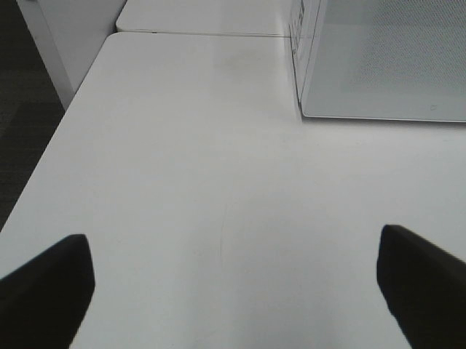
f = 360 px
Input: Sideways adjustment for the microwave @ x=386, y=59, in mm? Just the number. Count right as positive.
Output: +197
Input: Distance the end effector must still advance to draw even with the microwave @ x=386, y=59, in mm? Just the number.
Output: 359
